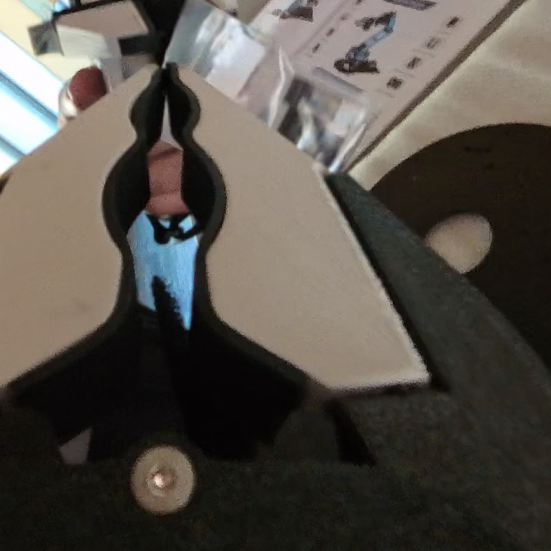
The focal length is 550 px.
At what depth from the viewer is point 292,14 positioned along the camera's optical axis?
0.61 m

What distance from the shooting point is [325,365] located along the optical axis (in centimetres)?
7.3

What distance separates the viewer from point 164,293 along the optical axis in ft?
1.27

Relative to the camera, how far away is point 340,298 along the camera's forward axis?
80 mm

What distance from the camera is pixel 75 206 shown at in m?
0.08

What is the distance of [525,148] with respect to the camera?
32.1 centimetres

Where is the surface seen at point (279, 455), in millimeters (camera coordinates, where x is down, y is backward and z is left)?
(17, -64, 1)

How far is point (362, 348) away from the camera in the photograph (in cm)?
7.5

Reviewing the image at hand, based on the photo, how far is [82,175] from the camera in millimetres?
90

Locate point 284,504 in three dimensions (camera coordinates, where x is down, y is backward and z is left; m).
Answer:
(0.019, -0.058, 0.000)

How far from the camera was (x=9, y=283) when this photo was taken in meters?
0.07
